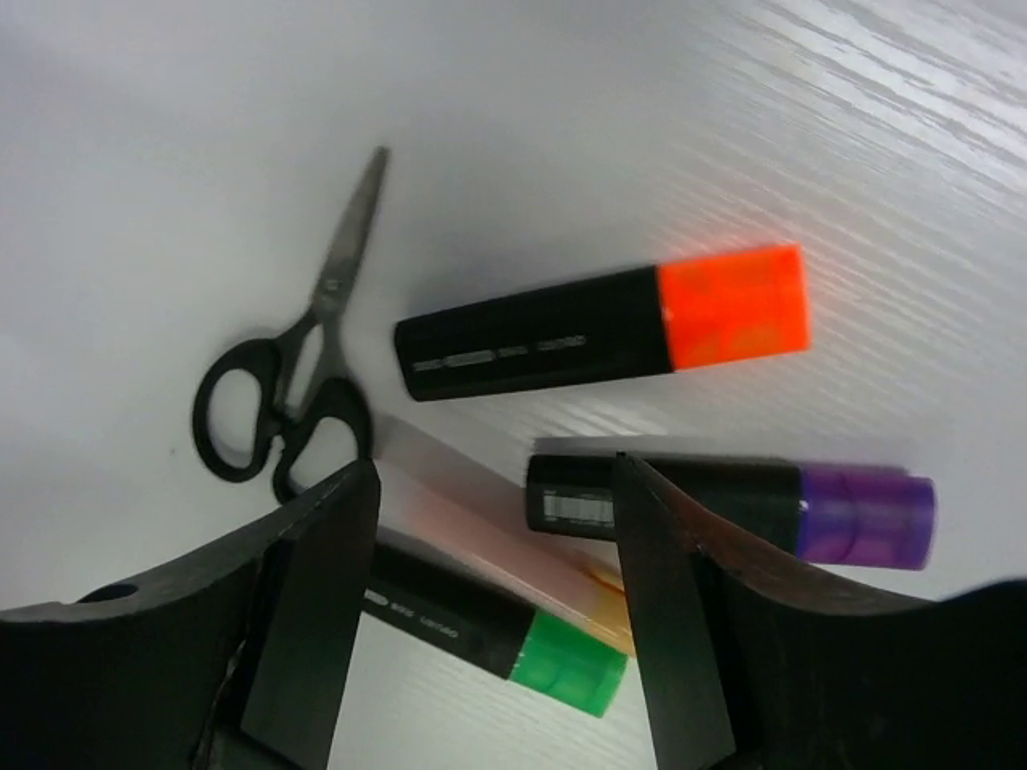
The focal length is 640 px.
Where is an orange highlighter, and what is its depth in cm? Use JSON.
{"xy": [686, 313], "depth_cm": 15.3}
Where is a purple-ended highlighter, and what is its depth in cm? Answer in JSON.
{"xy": [832, 514], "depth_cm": 16.5}
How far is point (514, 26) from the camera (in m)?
0.15
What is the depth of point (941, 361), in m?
0.16
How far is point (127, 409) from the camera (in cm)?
21.1
